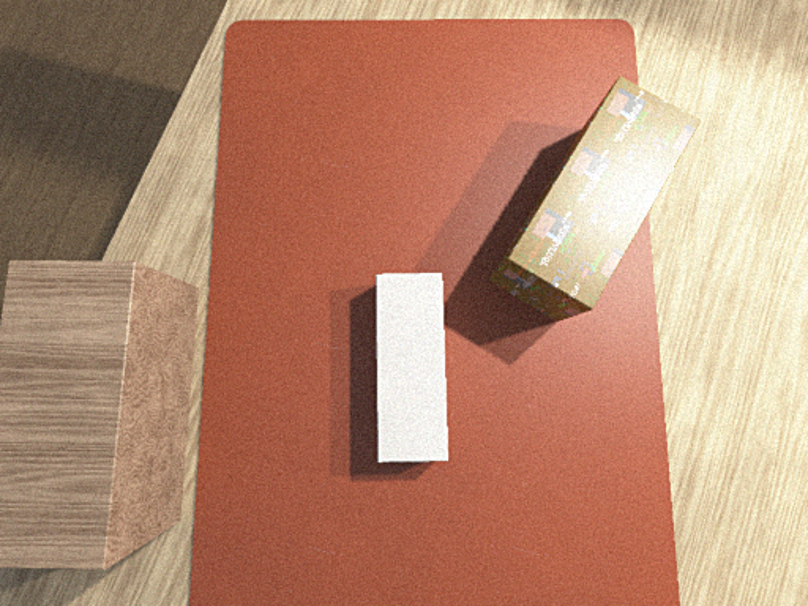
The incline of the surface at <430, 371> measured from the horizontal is 0°.
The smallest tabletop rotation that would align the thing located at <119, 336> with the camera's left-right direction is 89°.
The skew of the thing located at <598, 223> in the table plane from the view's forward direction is 34°.
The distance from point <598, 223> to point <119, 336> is 0.335 m.
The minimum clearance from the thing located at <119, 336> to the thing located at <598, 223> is 0.252 m.
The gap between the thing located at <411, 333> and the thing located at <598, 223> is 0.043 m.
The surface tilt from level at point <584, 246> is 0°.
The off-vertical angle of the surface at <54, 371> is 90°.
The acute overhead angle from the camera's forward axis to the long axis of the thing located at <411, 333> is 1°.
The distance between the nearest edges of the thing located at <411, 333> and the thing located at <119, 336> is 0.157 m.
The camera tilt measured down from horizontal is 81°.
